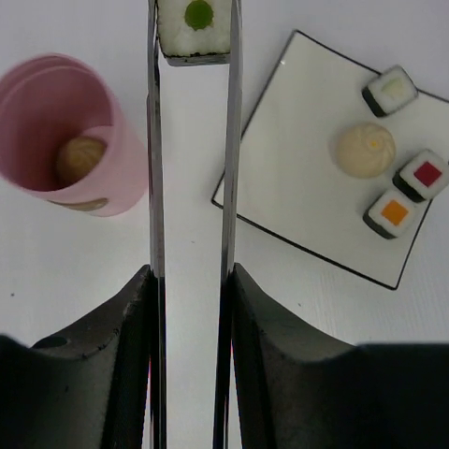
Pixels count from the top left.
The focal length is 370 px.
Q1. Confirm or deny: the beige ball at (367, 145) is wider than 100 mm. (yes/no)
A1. No

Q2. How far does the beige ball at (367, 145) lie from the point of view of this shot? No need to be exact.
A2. 369 mm

